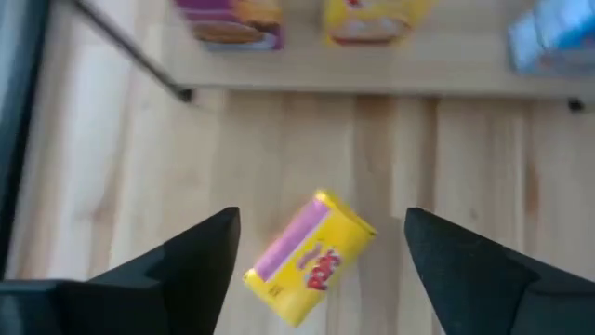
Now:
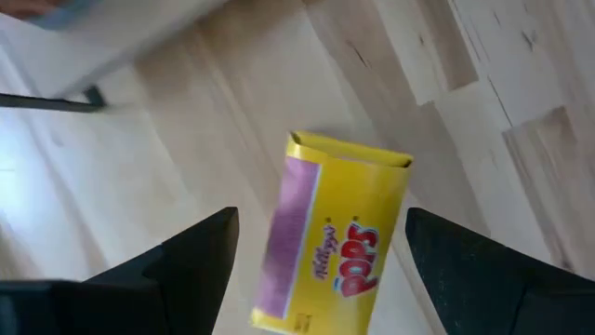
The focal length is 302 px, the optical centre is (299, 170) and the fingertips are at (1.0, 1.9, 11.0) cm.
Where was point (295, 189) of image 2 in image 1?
[311, 215]
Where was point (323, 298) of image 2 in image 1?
[294, 282]
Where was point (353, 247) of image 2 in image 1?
[325, 261]
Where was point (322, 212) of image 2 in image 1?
[319, 234]
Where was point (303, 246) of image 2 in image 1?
[300, 246]
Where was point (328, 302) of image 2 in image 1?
[295, 286]
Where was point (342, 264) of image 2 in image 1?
[314, 267]
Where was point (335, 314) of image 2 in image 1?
[295, 294]
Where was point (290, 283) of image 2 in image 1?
[281, 264]
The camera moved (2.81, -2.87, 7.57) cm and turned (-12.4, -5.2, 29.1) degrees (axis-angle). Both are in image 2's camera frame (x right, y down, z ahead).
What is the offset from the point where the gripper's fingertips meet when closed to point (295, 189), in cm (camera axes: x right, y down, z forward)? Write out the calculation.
Same point in image 1: (311, 215)
Lens distortion: small
Without the rotation = (311, 215) rotated by (12.4, 5.2, -29.1) degrees = (342, 134)
Parallax in y = 134 - 189 = -55 px
Pixels from centre = 134 - 170 = -36 px
Depth = (focal length * move down - pixels from centre * move ahead) / parallax = (302 * (-2.87) - (-36) * 7.57) / (-55) = (-866.74 - (-272.52)) / (-55) = -594.22 / (-55) = 10.8 cm
Right of the camera = (x - centre x) * depth / focal length = (295 - 299) * 10.8 / 302 = -0.1 cm
Down from the camera = (y - centre y) * depth / focal length = (189 - 170) * 10.8 / 302 = 0.7 cm
Offset = (right, down, depth) - fingertips = (-0.1, 0.7, 10.8) - (1.0, 1.9, 11.0) = (-1.1, -1.2, -0.2) cm
Between the fingers? maybe
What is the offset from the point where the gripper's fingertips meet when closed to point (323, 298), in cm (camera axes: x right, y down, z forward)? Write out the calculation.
Same point in image 1: (294, 282)
Lens distortion: small
Without the rotation = (294, 282) rotated by (12.4, 5.2, -29.1) degrees = (357, 198)
Parallax in y = 198 - 298 = -100 px
Pixels from centre = 198 - 170 = 28 px
Depth = (focal length * move down - pixels from centre * move ahead) / parallax = (302 * (-2.87) - 28 * 7.57) / (-100) = (-866.74 - 211.96) / (-100) = -1078.7 / (-100) = 10.8 cm
Right of the camera = (x - centre x) * depth / focal length = (323 - 299) * 10.8 / 302 = 0.9 cm
Down from the camera = (y - centre y) * depth / focal length = (298 - 170) * 10.8 / 302 = 4.6 cm
Offset = (right, down, depth) - fingertips = (0.9, 4.6, 10.8) - (1.0, 1.9, 11.0) = (-0.1, 2.7, -0.2) cm
Between the fingers? no
